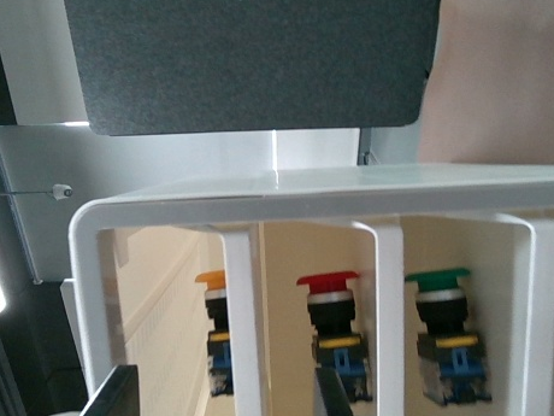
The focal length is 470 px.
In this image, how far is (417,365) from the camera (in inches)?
11.42

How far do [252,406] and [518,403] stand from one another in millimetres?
128

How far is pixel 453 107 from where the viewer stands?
539mm

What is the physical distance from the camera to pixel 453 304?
279 millimetres

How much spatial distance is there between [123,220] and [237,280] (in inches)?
2.22

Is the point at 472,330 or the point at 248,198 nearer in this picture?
the point at 248,198

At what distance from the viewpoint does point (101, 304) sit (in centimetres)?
20.3

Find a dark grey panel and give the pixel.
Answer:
(249, 30)

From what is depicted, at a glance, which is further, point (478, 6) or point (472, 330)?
point (478, 6)

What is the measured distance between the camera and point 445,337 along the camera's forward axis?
10.74 inches

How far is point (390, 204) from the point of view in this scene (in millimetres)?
198

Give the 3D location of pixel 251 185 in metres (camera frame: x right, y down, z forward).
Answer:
(-0.014, -0.012, 0.255)

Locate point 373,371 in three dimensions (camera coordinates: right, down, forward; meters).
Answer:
(0.050, 0.085, 0.242)

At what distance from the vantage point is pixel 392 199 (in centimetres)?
19.8

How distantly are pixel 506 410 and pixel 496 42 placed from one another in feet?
1.089

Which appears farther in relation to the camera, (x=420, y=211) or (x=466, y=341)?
(x=466, y=341)

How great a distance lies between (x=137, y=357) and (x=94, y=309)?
0.179ft

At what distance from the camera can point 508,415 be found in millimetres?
238
